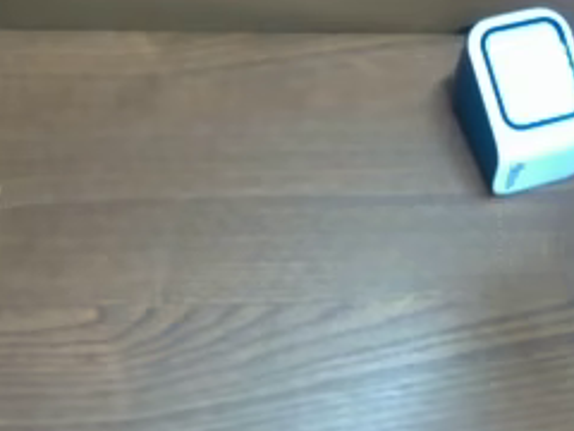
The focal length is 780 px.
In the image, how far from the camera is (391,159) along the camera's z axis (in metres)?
0.643

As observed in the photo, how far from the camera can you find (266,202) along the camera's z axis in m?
0.623

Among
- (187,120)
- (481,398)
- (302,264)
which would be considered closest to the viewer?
(481,398)

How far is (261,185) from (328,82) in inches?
4.58

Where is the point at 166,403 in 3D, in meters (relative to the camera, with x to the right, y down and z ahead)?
(-0.083, 0.131, 0.555)

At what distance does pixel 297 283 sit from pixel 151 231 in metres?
0.120

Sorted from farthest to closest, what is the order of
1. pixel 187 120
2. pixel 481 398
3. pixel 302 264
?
pixel 187 120 → pixel 302 264 → pixel 481 398

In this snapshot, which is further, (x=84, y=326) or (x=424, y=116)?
(x=424, y=116)

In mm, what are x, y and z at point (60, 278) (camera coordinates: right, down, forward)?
(-167, 47, 594)

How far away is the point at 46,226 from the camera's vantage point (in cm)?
61.2

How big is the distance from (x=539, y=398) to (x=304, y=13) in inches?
14.85

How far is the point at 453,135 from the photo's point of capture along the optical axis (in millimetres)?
654

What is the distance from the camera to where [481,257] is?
1.988ft

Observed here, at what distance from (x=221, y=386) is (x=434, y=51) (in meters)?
0.349

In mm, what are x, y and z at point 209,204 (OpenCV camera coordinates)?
(-60, -9, 621)

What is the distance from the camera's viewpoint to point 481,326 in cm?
58.2

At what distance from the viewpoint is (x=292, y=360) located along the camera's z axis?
56.9cm

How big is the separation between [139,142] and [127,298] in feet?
0.438

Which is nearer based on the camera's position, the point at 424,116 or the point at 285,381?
the point at 285,381

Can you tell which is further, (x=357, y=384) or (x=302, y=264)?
(x=302, y=264)

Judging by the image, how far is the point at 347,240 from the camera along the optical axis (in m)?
0.610

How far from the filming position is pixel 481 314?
0.586 meters

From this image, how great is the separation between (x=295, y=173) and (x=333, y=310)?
120mm
